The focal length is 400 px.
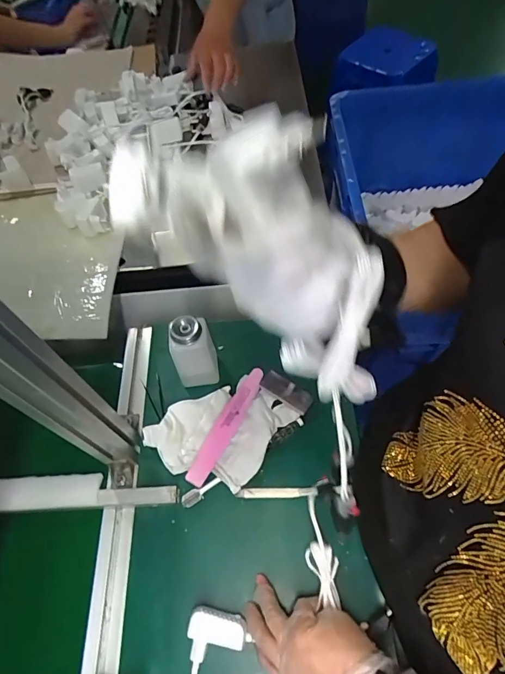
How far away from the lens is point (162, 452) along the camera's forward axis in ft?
1.744

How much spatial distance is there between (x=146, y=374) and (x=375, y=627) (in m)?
0.426

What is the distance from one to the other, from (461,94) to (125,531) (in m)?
1.080

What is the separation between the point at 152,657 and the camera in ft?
1.434

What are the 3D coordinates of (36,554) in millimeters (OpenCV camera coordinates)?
(-298, 300, 557)

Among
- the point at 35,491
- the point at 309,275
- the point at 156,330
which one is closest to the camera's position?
the point at 309,275

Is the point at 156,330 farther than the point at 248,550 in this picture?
Yes

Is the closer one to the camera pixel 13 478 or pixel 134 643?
pixel 134 643

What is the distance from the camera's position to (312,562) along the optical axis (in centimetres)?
40.3

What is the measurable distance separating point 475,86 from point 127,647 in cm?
118.2

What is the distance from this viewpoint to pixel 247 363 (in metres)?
0.648

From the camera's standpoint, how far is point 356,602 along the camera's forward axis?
460 millimetres

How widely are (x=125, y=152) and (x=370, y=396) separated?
0.209 metres

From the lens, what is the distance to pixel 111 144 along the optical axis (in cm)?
73.6

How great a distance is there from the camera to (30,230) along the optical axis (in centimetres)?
71.6

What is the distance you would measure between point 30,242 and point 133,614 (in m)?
0.606

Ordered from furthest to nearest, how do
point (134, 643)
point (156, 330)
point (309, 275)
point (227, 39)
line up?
point (227, 39) → point (156, 330) → point (134, 643) → point (309, 275)

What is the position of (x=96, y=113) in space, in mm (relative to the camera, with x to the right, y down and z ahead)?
(-308, -442, 800)

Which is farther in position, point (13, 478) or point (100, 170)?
point (100, 170)

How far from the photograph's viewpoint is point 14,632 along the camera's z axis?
524 millimetres

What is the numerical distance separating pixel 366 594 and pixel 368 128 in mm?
894

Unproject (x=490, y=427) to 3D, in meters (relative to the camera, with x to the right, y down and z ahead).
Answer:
(0.126, 0.048, 0.214)

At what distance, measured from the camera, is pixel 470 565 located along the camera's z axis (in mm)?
240
